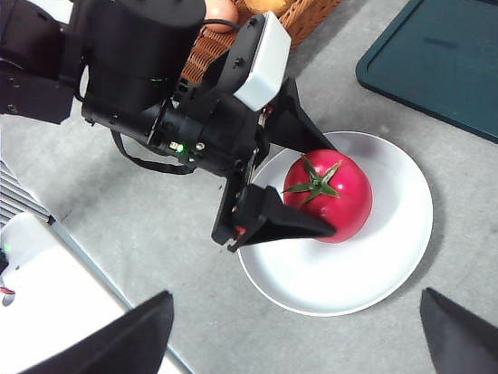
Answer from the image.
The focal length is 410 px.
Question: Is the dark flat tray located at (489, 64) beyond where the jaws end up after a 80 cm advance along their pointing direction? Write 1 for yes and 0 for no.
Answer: 0

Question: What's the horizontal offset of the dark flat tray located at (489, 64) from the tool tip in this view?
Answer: Right: 19.2 cm

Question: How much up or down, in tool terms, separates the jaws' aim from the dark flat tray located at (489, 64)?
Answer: Up: 5.4 cm

